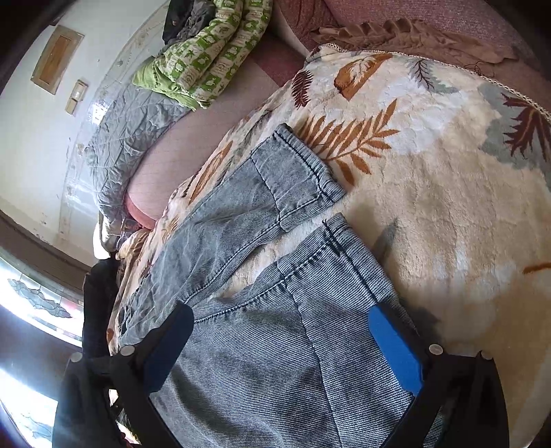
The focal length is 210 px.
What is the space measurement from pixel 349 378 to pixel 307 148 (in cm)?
21.3

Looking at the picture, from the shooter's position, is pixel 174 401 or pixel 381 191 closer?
pixel 381 191

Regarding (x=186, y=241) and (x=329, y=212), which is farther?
(x=186, y=241)

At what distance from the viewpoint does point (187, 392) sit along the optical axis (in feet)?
0.56

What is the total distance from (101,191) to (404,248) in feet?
2.93

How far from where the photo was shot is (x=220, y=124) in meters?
0.51

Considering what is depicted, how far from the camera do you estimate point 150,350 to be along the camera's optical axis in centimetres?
6.4

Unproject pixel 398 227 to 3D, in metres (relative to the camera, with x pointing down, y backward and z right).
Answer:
(-0.010, -0.120, 0.077)

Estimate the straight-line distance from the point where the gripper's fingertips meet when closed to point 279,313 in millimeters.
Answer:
23

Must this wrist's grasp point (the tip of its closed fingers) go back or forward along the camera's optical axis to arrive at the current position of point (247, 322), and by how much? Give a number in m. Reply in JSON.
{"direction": "forward", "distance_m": 0.031}

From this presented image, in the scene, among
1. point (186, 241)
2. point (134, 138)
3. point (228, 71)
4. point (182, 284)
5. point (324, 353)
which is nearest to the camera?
point (324, 353)

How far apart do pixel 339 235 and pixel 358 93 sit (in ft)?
0.70

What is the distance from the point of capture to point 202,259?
0.25 metres

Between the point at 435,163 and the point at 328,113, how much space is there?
0.540ft

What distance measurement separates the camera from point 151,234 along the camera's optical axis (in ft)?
2.13

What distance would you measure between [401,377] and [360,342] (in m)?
0.04

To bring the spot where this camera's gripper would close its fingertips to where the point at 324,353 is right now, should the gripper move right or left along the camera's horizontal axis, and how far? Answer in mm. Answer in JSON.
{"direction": "right", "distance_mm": 26}

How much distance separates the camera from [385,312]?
8.9 centimetres

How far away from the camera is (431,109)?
0.13 m

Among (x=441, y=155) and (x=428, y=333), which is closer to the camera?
(x=428, y=333)

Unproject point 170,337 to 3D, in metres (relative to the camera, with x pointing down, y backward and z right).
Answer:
(0.042, -0.080, -0.049)

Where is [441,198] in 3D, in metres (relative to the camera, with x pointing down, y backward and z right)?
(-0.028, -0.104, 0.104)

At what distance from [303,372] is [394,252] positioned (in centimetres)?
9.2

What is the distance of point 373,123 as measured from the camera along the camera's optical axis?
175 millimetres

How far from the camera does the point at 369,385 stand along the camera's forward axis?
0.09m

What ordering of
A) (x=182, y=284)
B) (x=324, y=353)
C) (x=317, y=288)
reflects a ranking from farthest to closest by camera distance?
(x=182, y=284)
(x=317, y=288)
(x=324, y=353)

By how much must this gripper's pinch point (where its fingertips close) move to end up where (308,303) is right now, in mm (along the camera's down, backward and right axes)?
(3, -7, 18)
